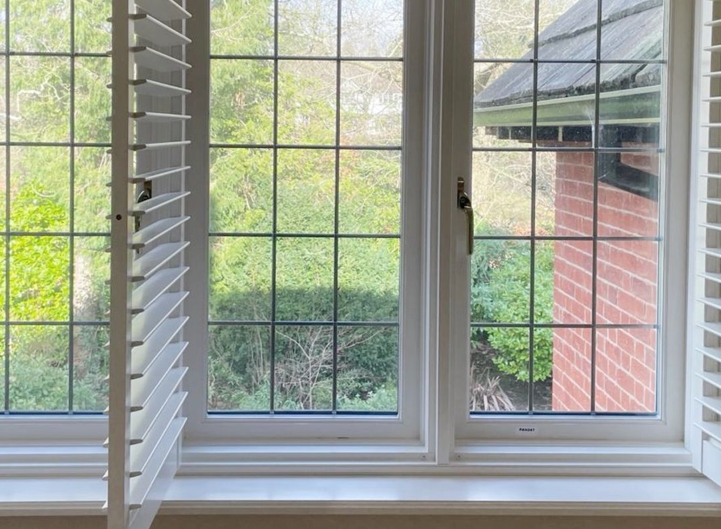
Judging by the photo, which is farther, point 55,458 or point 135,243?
point 55,458

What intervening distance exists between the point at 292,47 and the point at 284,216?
45cm

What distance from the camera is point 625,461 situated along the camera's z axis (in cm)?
201

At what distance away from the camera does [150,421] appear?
4.80 feet

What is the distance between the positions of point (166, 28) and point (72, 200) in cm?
66

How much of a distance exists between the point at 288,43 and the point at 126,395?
1.03 meters

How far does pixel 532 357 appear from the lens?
205cm

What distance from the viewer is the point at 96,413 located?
6.47 feet

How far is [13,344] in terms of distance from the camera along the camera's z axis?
1.94 metres

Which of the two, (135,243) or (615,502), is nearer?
(135,243)

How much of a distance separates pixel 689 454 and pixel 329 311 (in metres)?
1.01

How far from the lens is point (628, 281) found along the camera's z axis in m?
2.04

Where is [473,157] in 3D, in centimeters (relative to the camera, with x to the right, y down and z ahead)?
(30, -29, 194)

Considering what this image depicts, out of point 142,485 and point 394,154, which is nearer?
point 142,485

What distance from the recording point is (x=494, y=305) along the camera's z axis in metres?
2.02

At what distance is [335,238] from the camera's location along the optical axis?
1.96 m

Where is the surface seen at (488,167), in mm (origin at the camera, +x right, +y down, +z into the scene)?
(338, -260, 1956)

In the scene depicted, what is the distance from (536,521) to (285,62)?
1.31 meters

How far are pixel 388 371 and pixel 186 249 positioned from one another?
24.9 inches

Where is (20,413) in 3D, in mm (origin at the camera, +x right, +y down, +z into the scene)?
(-903, 390, 1954)

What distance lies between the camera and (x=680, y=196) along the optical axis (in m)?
1.99
